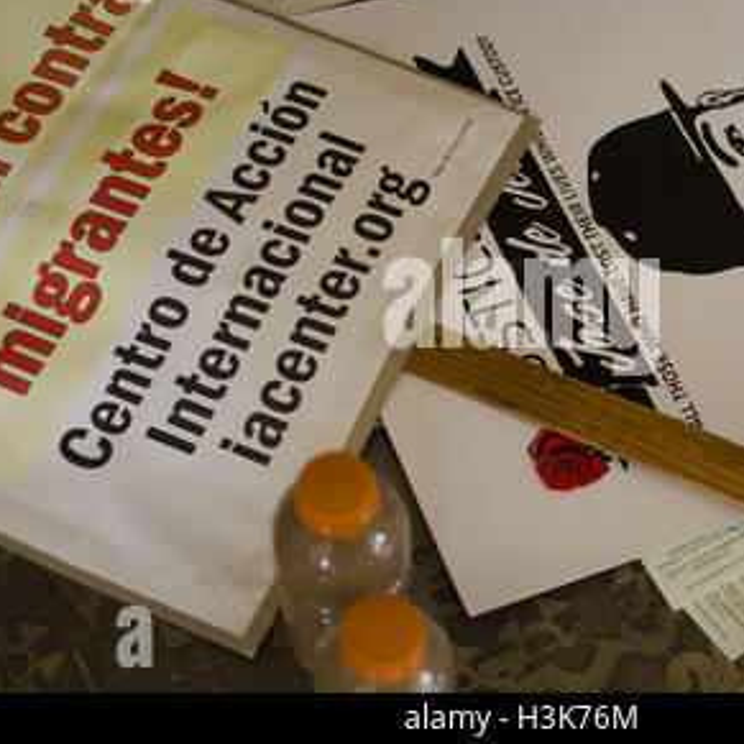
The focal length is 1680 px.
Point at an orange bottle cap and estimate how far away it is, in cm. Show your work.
Position in the image: (382, 640)
Edge pixels: (382, 594), (382, 683)
Size in pixels = 683 - 594 = 89 px
True size: about 3.9 cm
Distance = focal length * true size / size in pixels = 1680 * 3.9 / 89 = 73.6 cm
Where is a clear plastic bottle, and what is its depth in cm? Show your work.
Position in the image: (336, 545)
Edge pixels: (302, 666), (364, 461)
Size in pixels = sqrt((364 - 302)^2 + (666 - 461)^2) = 214 px
True size: about 10.3 cm
Distance = focal length * true size / size in pixels = 1680 * 10.3 / 214 = 80.9 cm
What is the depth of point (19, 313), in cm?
92.3
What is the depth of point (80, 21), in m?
0.993
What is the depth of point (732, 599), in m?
0.892
